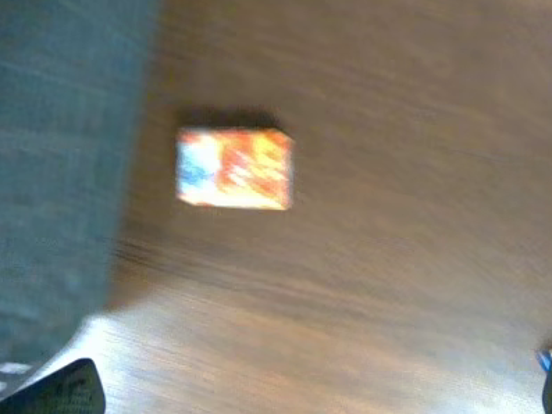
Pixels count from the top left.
Measured from the camera, the spot at (281,247) is 35.9 centimeters away.
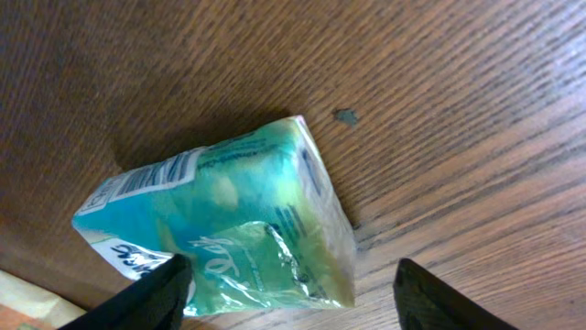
Measured from the camera, the spot at (330,240) is 8.3 centimeters away.
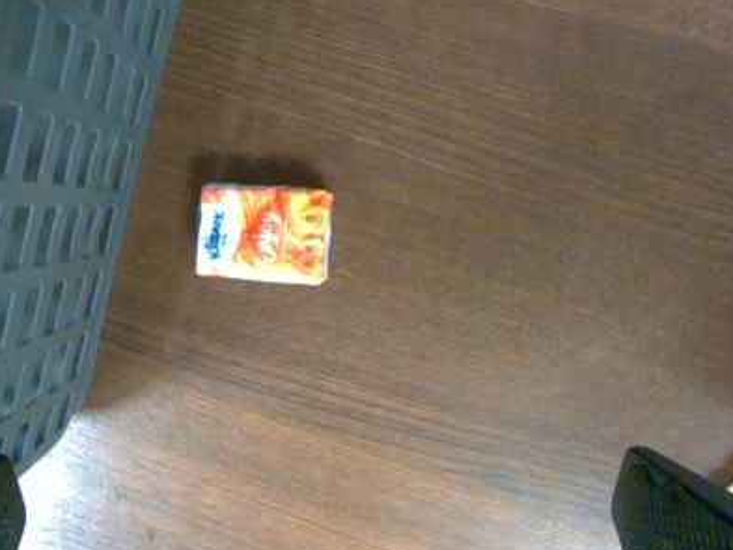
Measured from the camera, the spot at (260,418) is 37.6 centimeters away.
